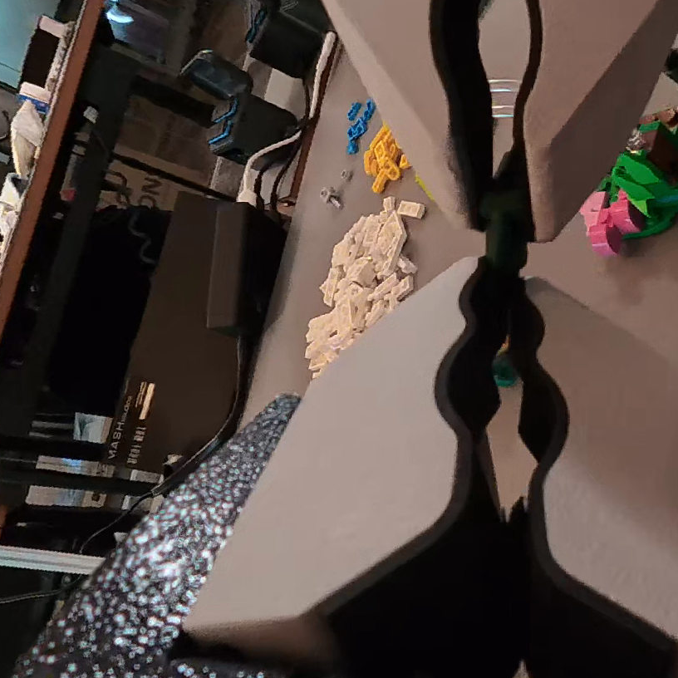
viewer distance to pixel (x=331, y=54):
56 cm.
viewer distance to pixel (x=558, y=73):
9 cm.
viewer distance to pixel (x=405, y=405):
9 cm.
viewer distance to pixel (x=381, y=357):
10 cm.
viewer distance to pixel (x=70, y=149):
188 cm.
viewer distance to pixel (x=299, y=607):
7 cm.
